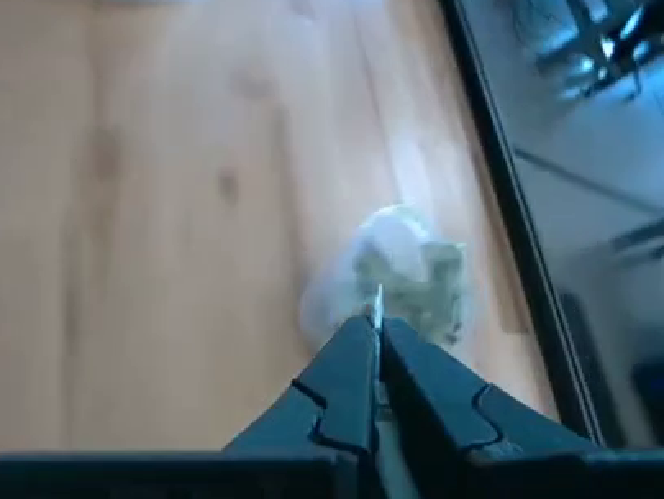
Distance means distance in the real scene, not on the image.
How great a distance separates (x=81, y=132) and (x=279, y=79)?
0.481 ft

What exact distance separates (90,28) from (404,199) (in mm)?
228

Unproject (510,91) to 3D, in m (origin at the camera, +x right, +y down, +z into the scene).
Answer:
(0.913, -0.808, 2.718)

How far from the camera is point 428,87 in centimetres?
48.7

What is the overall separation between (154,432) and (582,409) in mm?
331

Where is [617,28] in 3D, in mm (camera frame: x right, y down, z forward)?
(1762, -1361, 3266)

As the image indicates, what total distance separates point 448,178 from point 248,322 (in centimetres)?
24.4

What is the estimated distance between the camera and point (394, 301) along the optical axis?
0.945ft

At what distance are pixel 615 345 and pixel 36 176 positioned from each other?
2.561m

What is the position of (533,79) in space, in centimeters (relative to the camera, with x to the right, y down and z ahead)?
(113.8, -95.7, 299.7)

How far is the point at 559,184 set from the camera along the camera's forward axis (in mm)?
2619

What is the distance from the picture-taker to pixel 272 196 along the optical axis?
1.035 feet

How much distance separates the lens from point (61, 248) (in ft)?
0.746

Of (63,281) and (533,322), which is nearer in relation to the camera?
(63,281)

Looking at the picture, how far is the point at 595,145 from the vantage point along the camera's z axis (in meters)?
3.196

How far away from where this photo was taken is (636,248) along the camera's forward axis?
115.02 inches

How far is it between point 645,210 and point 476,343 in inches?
135.10

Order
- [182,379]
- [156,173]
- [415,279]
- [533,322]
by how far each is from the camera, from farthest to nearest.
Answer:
[533,322] > [415,279] > [156,173] > [182,379]

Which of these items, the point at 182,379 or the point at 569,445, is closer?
the point at 569,445

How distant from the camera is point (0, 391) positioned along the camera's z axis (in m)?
0.194

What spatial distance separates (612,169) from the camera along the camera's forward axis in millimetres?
3187

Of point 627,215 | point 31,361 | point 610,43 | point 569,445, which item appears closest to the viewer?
point 569,445

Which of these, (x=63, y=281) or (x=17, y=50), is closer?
(x=63, y=281)
